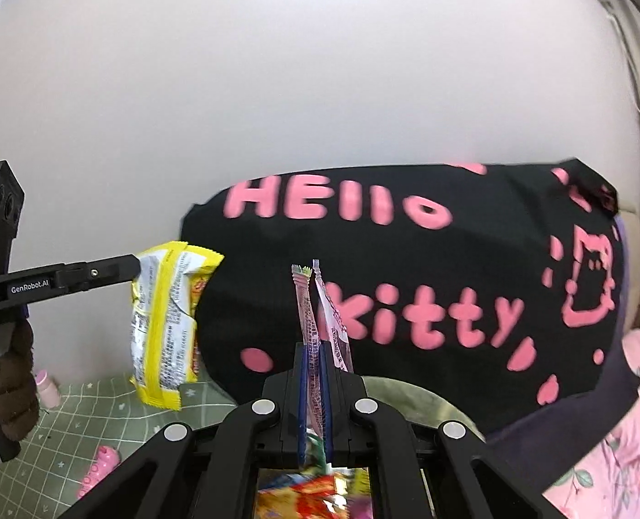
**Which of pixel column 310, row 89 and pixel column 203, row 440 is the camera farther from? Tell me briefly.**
pixel column 310, row 89

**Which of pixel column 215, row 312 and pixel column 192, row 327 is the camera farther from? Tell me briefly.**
pixel column 215, row 312

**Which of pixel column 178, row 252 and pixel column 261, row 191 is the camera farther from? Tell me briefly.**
pixel column 261, row 191

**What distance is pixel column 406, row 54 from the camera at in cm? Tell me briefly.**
Looks like 34.4 cm.

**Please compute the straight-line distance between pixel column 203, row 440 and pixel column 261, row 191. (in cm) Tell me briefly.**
approx 30.1 cm

